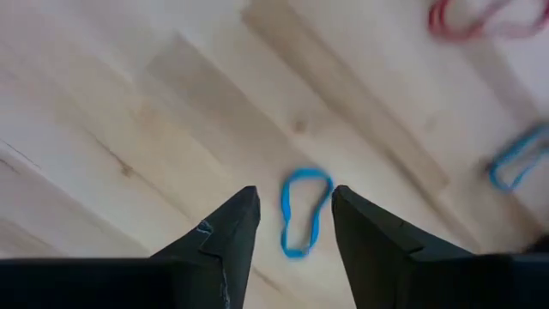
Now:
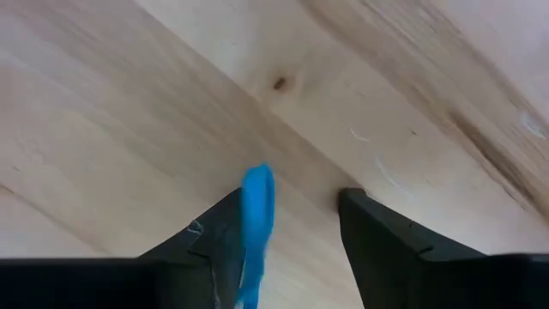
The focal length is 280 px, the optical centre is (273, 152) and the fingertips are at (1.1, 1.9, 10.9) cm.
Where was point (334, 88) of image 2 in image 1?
[326, 133]
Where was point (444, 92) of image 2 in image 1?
[383, 140]
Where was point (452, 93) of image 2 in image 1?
[387, 141]
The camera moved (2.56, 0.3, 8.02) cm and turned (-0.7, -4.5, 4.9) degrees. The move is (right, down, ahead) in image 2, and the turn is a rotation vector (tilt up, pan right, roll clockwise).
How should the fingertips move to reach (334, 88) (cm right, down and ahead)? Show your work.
Same point in image 1: (326, 133)
Lens distortion: small
Corrected for the turn = (326, 133) rotated by (0.7, 4.5, -4.9) degrees = (347, 124)
Disparity in y = 124 - 88 = 36 px
Pixels from centre = 124 - 152 = -28 px
Depth = (focal length * move down - pixels from centre * move ahead) / disparity = (280 * 0.3 - (-28) * 8.02) / 36 = (84 - (-224.56)) / 36 = 308.56 / 36 = 8.6 cm
Right of the camera = (x - centre x) * depth / focal length = (334 - 273) * 8.6 / 280 = 1.9 cm
Down from the camera = (y - centre y) * depth / focal length = (88 - 152) * 8.6 / 280 = -2.0 cm
From the fingertips = (right, down, depth) - fingertips = (1.9, -2.0, 8.6) - (1.1, 1.9, 10.9) = (0.8, -3.9, -2.3) cm
Between the fingers? no
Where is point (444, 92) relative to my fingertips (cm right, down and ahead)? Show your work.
Same point in image 1: (383, 140)
Lens distortion: small
Corrected for the turn = (383, 140) rotated by (0.7, 4.5, -4.9) degrees = (408, 125)
Disparity in x = 408 - 444 = -36 px
Pixels from centre = 408 - 273 = 135 px
Depth = (focal length * move right - pixels from centre * move ahead) / disparity = (280 * 2.56 - 135 * 8.02) / (-36) = (716.8 - 1082.7) / (-36) = -365.9 / (-36) = 10.2 cm
Right of the camera = (x - centre x) * depth / focal length = (444 - 273) * 10.2 / 280 = 6.2 cm
Down from the camera = (y - centre y) * depth / focal length = (92 - 152) * 10.2 / 280 = -2.2 cm
From the fingertips = (right, down, depth) - fingertips = (6.2, -2.2, 10.2) - (1.1, 1.9, 10.9) = (5.1, -4.1, -0.7) cm
Between the fingers? no
